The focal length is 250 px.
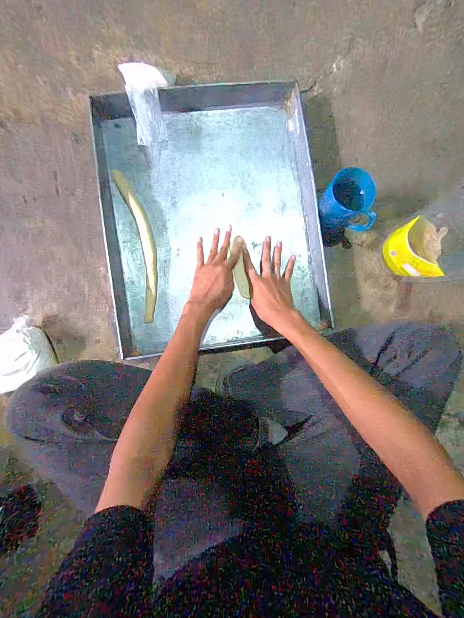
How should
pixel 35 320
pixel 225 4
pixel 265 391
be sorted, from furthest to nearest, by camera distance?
pixel 225 4 → pixel 35 320 → pixel 265 391

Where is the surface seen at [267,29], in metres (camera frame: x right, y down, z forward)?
(0.078, -0.610, 0.538)

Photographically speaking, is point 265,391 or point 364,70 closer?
point 265,391

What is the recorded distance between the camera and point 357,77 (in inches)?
21.54

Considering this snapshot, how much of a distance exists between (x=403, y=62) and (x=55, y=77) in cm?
73.5

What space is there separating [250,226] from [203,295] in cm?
19.3

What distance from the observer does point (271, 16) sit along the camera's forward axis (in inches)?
21.17

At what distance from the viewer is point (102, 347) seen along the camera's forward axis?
1.637 feet

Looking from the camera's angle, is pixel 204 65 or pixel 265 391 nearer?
pixel 265 391

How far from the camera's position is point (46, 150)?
50.3cm

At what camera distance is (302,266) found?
0.529m

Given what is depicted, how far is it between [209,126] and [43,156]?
1.127ft

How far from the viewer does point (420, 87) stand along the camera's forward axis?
51.0cm

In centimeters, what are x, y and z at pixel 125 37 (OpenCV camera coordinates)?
(-22.0, -56.4, 51.3)

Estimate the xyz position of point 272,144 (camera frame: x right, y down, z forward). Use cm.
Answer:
(8.6, -35.2, 52.8)

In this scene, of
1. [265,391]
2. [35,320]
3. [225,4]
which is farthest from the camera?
[225,4]

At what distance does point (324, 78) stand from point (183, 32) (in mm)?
313

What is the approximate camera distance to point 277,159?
1.740 feet

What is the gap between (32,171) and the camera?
0.501 meters

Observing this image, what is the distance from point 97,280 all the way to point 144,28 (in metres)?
0.537

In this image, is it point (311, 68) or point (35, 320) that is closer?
point (35, 320)

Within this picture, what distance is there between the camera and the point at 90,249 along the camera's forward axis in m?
0.510

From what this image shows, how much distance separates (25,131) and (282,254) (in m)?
0.580
